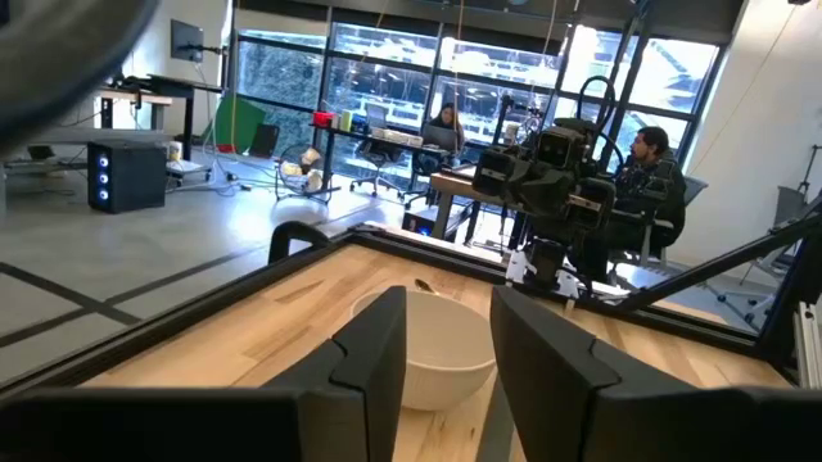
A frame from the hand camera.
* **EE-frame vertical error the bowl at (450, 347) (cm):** 22 down
